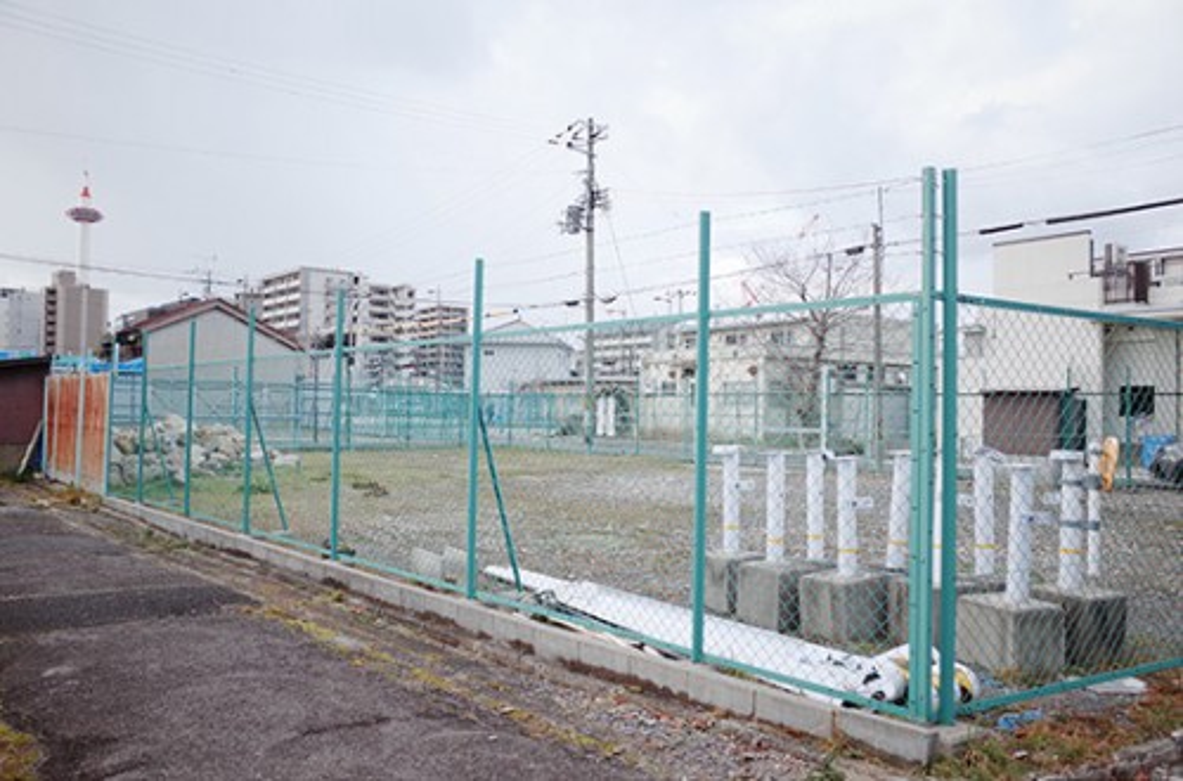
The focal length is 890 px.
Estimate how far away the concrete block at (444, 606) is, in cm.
666.0
